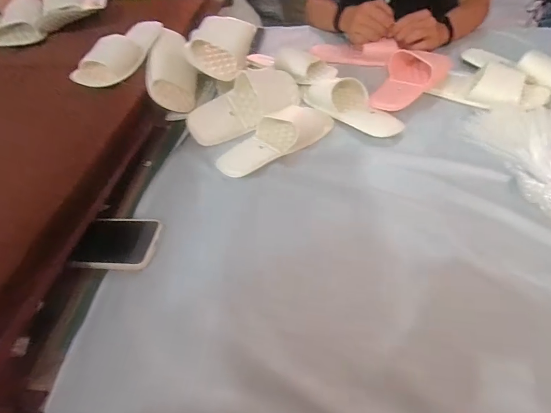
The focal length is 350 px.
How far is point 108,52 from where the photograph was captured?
2.063 feet

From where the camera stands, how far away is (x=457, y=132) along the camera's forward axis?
0.614m

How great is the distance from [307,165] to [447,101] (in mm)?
307

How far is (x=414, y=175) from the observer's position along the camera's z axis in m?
0.570

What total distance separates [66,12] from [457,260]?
3.092ft

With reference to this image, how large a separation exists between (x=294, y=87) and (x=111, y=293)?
503mm

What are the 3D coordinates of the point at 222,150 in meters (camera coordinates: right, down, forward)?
(-0.093, -0.099, 0.624)

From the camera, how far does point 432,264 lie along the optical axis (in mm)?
450

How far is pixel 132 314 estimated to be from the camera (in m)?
0.433

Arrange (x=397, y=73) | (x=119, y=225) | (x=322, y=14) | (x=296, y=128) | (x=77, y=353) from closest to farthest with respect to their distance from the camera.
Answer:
(x=77, y=353), (x=119, y=225), (x=296, y=128), (x=397, y=73), (x=322, y=14)

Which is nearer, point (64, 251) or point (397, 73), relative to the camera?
point (64, 251)

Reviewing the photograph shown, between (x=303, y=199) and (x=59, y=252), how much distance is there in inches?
13.42

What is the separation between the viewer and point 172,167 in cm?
59.5

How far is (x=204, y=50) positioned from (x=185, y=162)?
23.7 centimetres

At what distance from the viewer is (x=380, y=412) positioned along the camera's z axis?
350 millimetres

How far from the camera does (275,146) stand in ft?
2.000

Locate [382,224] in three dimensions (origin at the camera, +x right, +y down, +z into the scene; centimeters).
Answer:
(16.1, 2.7, 52.6)

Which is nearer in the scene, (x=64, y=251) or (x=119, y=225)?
(x=64, y=251)

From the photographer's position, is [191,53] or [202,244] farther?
[191,53]

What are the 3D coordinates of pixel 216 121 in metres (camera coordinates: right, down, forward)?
(-0.108, -0.156, 0.645)

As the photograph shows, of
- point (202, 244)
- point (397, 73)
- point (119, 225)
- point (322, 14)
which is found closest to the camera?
point (202, 244)

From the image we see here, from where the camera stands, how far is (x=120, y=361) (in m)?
0.403

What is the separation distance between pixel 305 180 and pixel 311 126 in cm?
11.6
